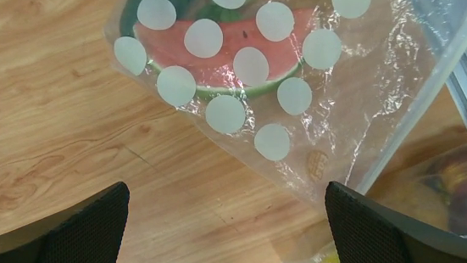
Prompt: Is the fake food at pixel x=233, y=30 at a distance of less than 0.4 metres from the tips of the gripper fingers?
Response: yes

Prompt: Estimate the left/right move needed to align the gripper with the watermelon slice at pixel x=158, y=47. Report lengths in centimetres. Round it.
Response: 5 centimetres left, roughly.

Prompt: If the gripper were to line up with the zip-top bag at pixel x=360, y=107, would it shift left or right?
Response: right

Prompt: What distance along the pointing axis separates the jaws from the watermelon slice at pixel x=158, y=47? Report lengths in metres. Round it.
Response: Looks like 0.13 metres.

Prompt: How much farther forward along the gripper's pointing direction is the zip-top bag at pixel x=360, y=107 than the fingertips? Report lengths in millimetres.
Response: The zip-top bag at pixel x=360, y=107 is 115 millimetres ahead.

